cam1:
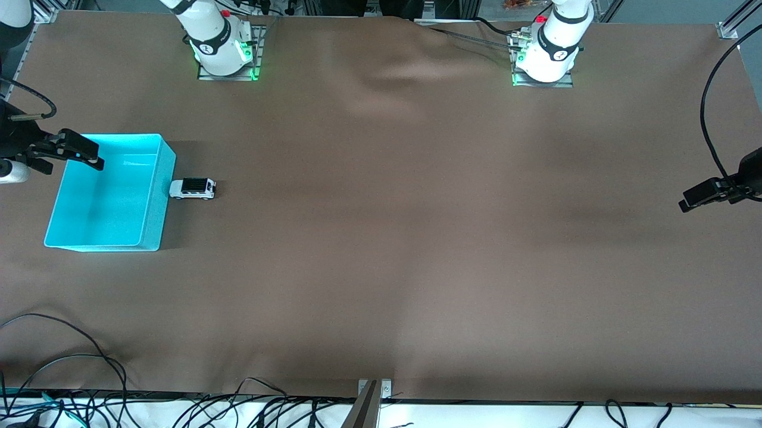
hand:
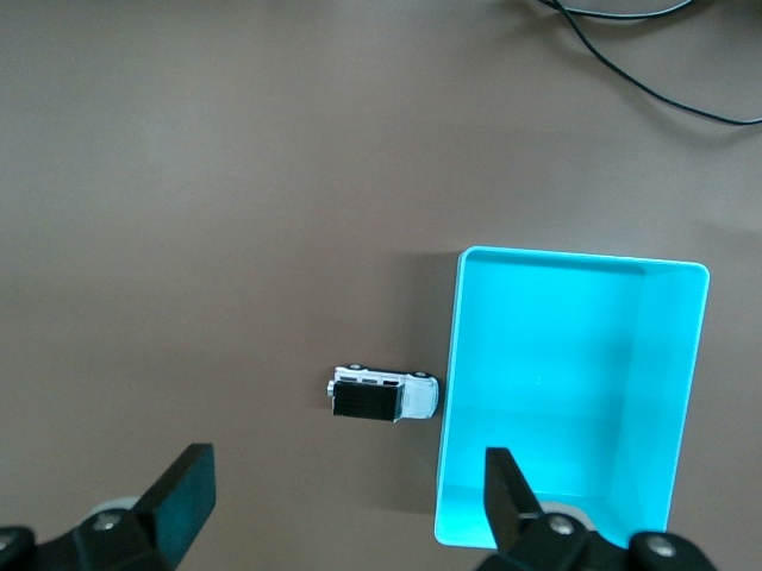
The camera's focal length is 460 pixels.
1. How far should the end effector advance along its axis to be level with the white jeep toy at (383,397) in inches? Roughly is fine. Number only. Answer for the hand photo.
14
